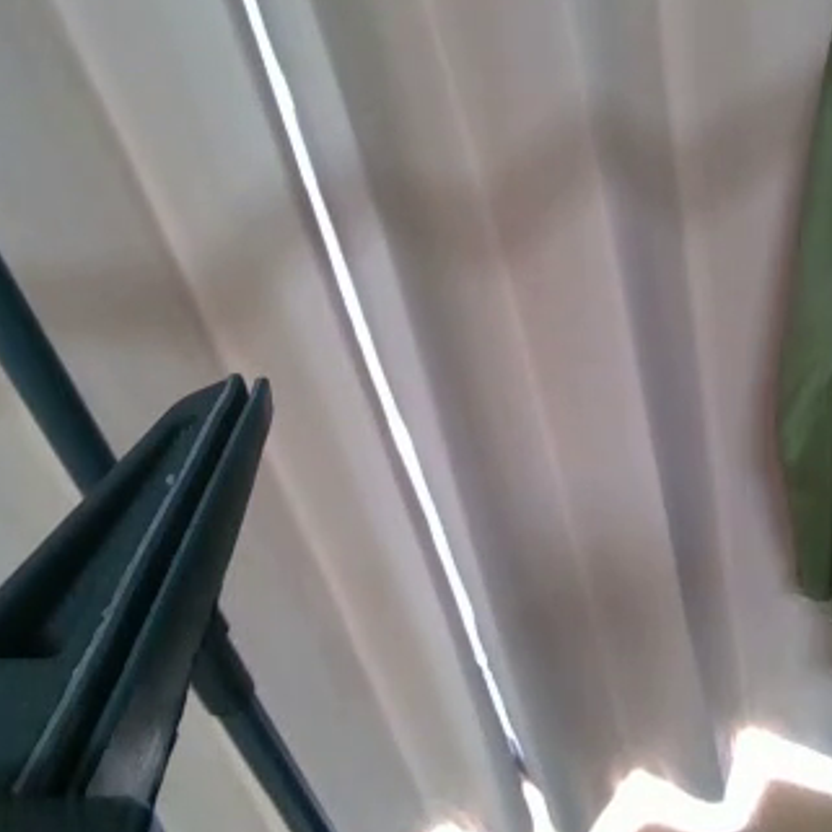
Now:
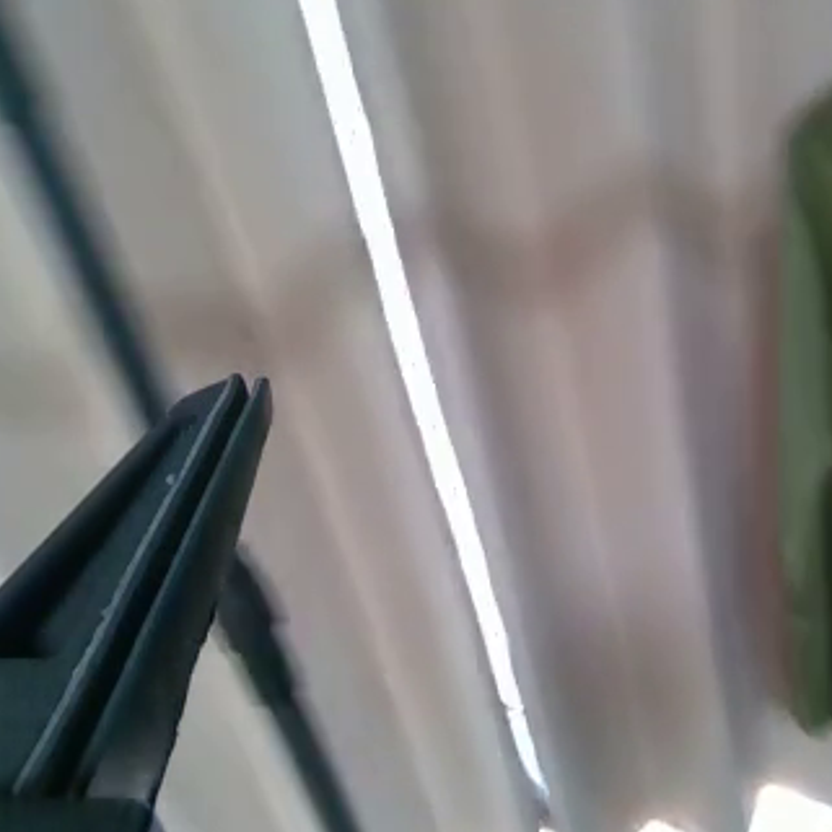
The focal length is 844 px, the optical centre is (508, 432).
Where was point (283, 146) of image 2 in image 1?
[198, 100]
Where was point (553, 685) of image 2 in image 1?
[523, 643]
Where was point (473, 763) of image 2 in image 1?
[446, 723]
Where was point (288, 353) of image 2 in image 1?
[223, 323]
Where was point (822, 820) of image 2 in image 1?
[801, 761]
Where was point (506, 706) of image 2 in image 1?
[481, 665]
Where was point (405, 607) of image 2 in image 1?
[367, 577]
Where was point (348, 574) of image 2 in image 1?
[306, 546]
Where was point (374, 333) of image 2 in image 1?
[314, 299]
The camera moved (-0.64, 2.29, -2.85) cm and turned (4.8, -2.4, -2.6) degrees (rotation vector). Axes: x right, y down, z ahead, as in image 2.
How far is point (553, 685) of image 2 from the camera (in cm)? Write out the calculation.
Same point in image 1: (523, 643)
Lens distortion: small
Corrected for the turn = (523, 643) rotated by (-4.8, 2.4, 2.6) degrees = (548, 722)
Parallax in y = 722 - 685 = 37 px
Pixels from centre = 722 - 432 = 290 px
Depth = (focal length * move down - pixels from centre * move ahead) / parallax = (844 * 2.29 - 290 * (-2.85)) / 37 = (1932.76 - (-826.5)) / 37 = 2759.26 / 37 = 74.6 cm
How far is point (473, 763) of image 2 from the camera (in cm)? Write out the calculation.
Same point in image 1: (446, 723)
Lens distortion: small
Corrected for the turn = (446, 723) rotated by (-4.8, 2.4, 2.6) degrees = (465, 801)
Parallax in y = 801 - 763 = 38 px
Pixels from centre = 801 - 432 = 369 px
Depth = (focal length * move down - pixels from centre * move ahead) / parallax = (844 * 2.29 - 369 * (-2.85)) / 38 = (1932.76 - (-1051.65)) / 38 = 2984.41 / 38 = 78.5 cm
